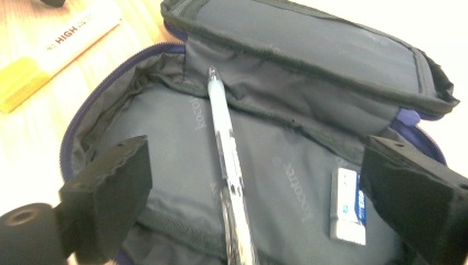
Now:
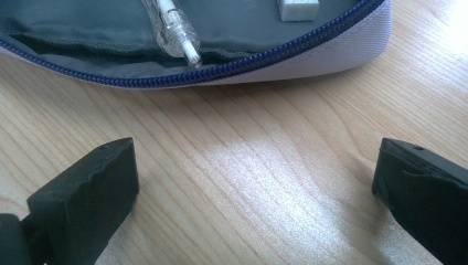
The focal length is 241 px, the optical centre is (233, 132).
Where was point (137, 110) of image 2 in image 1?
out of view
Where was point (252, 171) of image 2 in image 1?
out of view
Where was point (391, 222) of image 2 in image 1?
out of view
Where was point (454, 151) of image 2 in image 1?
out of view
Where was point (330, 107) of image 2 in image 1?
out of view
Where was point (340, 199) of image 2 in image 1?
out of view
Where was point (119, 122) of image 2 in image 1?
out of view
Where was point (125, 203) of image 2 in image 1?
on the gripper
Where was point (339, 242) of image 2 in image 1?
out of view
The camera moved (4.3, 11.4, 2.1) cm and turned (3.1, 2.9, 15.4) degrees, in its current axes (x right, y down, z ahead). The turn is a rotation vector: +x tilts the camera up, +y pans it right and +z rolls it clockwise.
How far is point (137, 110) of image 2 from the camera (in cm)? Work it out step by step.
In image 1: out of view, so can't triangulate
Depth by eye ≈ 11.3 cm
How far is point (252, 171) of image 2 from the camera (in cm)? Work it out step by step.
In image 1: out of view, so can't triangulate
Depth by eye ≈ 10.0 cm
